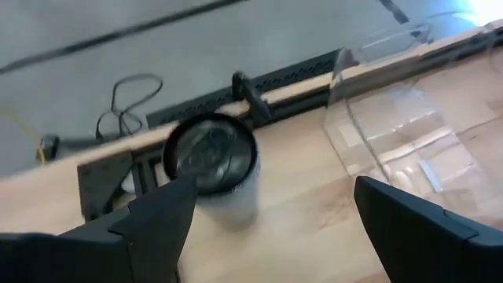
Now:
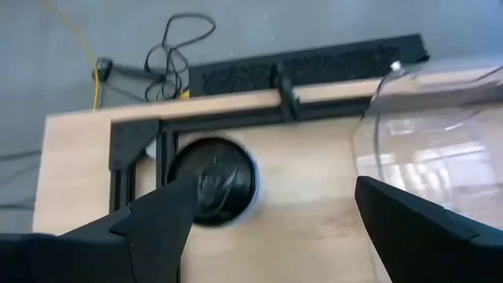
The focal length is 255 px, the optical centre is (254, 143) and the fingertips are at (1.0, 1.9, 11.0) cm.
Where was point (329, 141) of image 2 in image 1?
[304, 134]
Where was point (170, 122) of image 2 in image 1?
[143, 151]
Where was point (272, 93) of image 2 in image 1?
[239, 103]
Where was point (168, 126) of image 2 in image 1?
[142, 155]
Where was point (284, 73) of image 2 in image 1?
[247, 81]
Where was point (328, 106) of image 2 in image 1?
[293, 103]
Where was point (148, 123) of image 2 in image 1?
[119, 157]
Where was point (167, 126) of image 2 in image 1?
[141, 156]
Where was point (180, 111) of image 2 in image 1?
[152, 138]
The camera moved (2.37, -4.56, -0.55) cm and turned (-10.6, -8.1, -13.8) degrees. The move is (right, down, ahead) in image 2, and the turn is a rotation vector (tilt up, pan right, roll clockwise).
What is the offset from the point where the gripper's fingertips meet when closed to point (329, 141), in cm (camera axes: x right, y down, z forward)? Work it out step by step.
Match in image 1: (304, 134)
Lens distortion: small
With the camera's turn undone = (304, 134) rotated by (10.6, 8.1, 13.8) degrees = (351, 103)
Parallax in y = 103 - 141 = -38 px
Pixels from centre = 103 - 143 = -40 px
Depth = (focal length * move down - pixels from centre * move ahead) / parallax = (255 * (-4.56) - (-40) * (-0.55)) / (-38) = (-1162.8 - 22) / (-38) = -1184.8 / (-38) = 31.2 cm
Right of the camera = (x - centre x) * depth / focal length = (329 - 254) * 31.2 / 255 = 9.2 cm
Down from the camera = (y - centre y) * depth / focal length = (141 - 143) * 31.2 / 255 = -0.2 cm
Offset = (right, down, depth) - fingertips = (9.2, -0.2, 31.2) - (1.0, 1.9, 11.0) = (8.2, -2.1, 20.2) cm
Between the fingers? no
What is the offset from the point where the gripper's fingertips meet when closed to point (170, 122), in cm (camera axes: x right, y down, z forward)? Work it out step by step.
Match in image 1: (143, 151)
Lens distortion: small
With the camera's turn undone = (143, 151) rotated by (10.6, 8.1, 13.8) degrees = (188, 83)
Parallax in y = 83 - 122 = -39 px
Pixels from centre = 83 - 143 = -60 px
Depth = (focal length * move down - pixels from centre * move ahead) / parallax = (255 * (-4.56) - (-60) * (-0.55)) / (-39) = (-1162.8 - 33) / (-39) = -1195.8 / (-39) = 30.7 cm
Right of the camera = (x - centre x) * depth / focal length = (170 - 254) * 30.7 / 255 = -10.1 cm
Down from the camera = (y - centre y) * depth / focal length = (122 - 143) * 30.7 / 255 = -2.5 cm
Offset = (right, down, depth) - fingertips = (-10.1, -2.5, 30.7) - (1.0, 1.9, 11.0) = (-11.1, -4.4, 19.7) cm
Between the fingers? no
